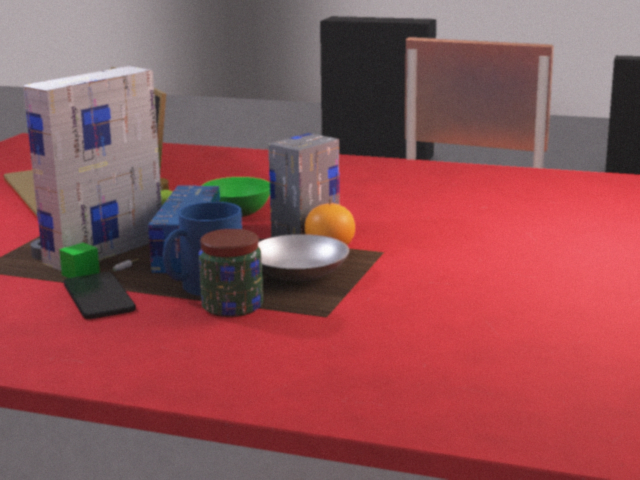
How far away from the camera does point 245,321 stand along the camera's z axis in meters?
1.376

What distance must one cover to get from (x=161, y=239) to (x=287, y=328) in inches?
11.18

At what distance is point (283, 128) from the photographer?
566.5 centimetres

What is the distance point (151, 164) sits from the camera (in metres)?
1.641

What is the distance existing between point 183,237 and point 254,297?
14.3 centimetres

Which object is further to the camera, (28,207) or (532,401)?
(28,207)

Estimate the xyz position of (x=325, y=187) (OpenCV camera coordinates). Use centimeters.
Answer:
(0.9, -8.3, 165.7)

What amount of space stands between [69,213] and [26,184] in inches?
18.60

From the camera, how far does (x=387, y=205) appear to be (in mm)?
1848

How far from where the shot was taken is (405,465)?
3.516 ft

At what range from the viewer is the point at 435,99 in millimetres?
3011

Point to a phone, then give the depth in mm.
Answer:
(99, 295), 1447 mm

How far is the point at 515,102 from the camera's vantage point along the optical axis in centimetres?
291.6

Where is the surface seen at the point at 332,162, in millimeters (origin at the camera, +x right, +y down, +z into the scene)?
(20, -123, 1657)

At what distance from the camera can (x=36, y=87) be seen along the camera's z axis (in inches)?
58.37

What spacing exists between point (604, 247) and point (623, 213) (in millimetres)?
186

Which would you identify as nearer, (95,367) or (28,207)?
(95,367)

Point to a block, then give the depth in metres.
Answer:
(79, 260), 1.517 metres

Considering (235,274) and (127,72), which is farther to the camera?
(127,72)
